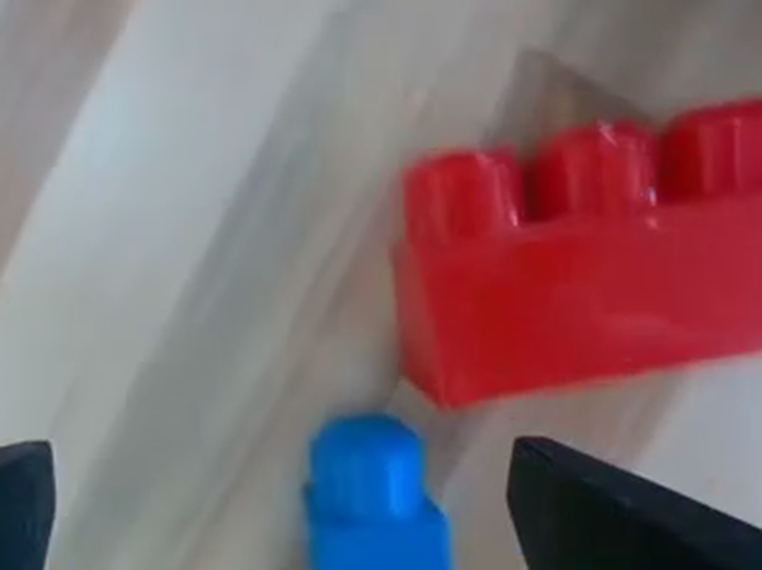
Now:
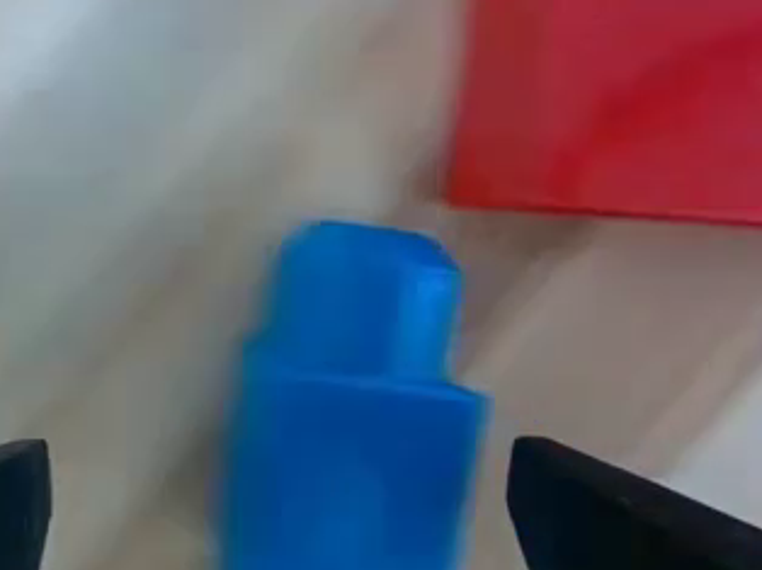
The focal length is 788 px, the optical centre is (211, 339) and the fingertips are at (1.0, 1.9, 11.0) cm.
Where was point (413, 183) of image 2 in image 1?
[383, 374]
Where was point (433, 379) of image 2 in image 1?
[415, 509]
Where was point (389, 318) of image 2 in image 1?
[382, 477]
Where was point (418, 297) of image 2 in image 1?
[395, 462]
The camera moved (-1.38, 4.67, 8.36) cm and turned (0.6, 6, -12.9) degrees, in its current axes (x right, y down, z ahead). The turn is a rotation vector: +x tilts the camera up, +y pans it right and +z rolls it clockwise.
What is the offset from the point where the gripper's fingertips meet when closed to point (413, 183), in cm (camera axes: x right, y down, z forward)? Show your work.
Same point in image 1: (383, 374)
Lens distortion: small
Corrected for the turn = (383, 374) rotated by (-0.6, -6, 12.9) degrees = (286, 409)
Parallax in y = 409 - 183 = 226 px
Pixels from centre = 409 - 339 = 70 px
Depth = (focal length × move down - pixels from centre × move ahead) / parallax = (788 × 4.67 - 70 × 8.36) / 226 = (3679.96 - 585.2) / 226 = 3094.76 / 226 = 13.7 cm
Right of the camera = (x - centre x) × depth / focal length = (413 - 211) × 13.7 / 788 = 3.5 cm
Down from the camera = (y - centre y) × depth / focal length = (183 - 339) × 13.7 / 788 = -2.7 cm
Offset = (right, down, depth) - fingertips = (3.5, -2.7, 13.7) - (1.0, 1.9, 11.0) = (2.5, -4.6, 2.7) cm
Between the fingers? no
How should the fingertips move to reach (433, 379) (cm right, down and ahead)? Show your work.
Same point in image 1: (415, 509)
Lens distortion: small
Corrected for the turn = (415, 509) rotated by (-0.6, -6, 12.9) degrees = (287, 546)
Parallax in y = 546 - 379 = 167 px
Pixels from centre = 546 - 339 = 207 px
Depth = (focal length × move down - pixels from centre × move ahead) / parallax = (788 × 4.67 - 207 × 8.36) / 167 = (3679.96 - 1730.52) / 167 = 1949.44 / 167 = 11.7 cm
Right of the camera = (x - centre x) × depth / focal length = (433 - 211) × 11.7 / 788 = 3.3 cm
Down from the camera = (y - centre y) × depth / focal length = (379 - 339) × 11.7 / 788 = 0.6 cm
Offset = (right, down, depth) - fingertips = (3.3, 0.6, 11.7) - (1.0, 1.9, 11.0) = (2.3, -1.3, 0.7) cm
Between the fingers? maybe
